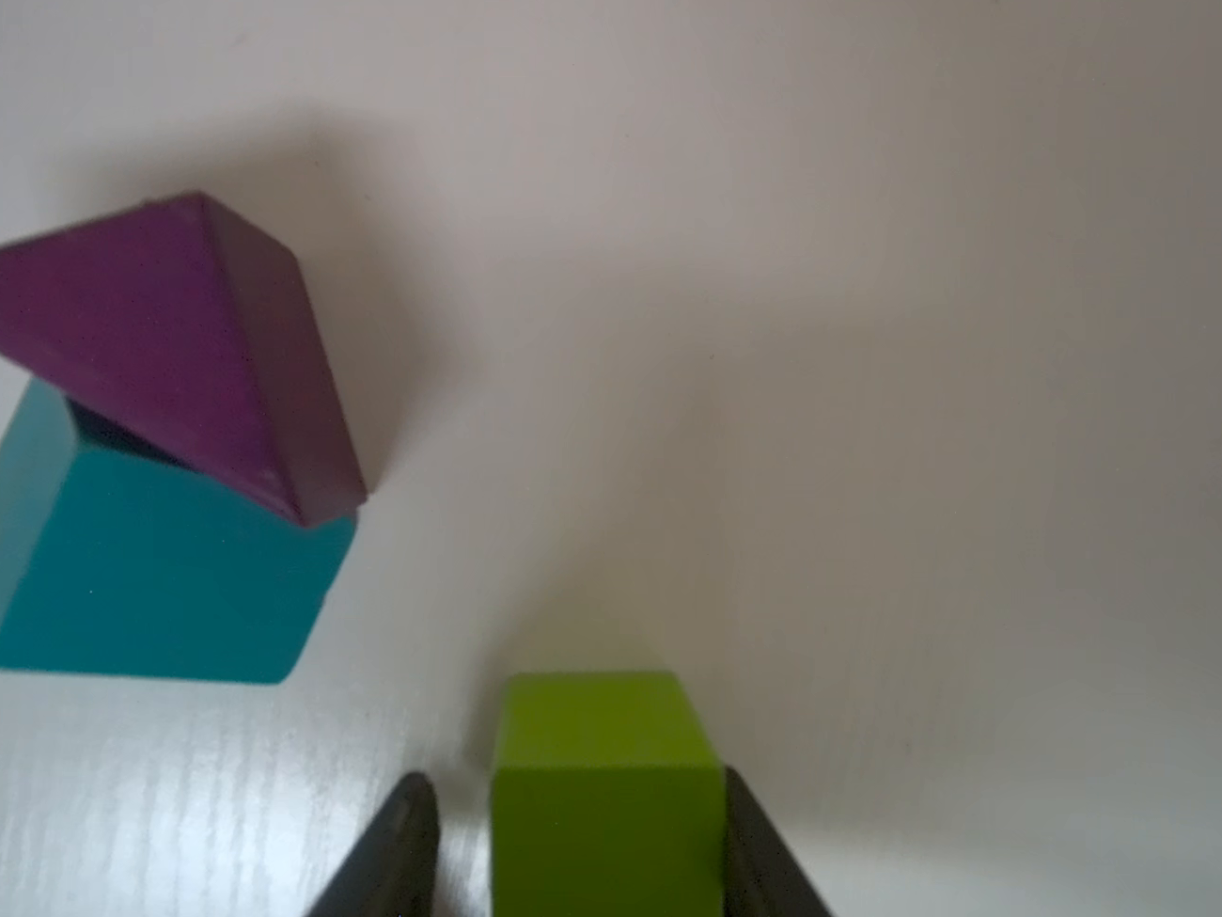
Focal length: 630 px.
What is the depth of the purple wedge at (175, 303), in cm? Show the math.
Actual size ≈ 2.9 cm
Edges: (107, 419), (231, 211)
Apparent size = sqrt((231 - 107)^2 + (419 - 211)^2) = 242 px
Distance = focal length * actual size / apparent size = 630 * 2.9 / 242 = 7.5 cm
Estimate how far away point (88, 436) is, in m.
0.077
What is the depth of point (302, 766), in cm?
10.8
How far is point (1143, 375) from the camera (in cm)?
11.4
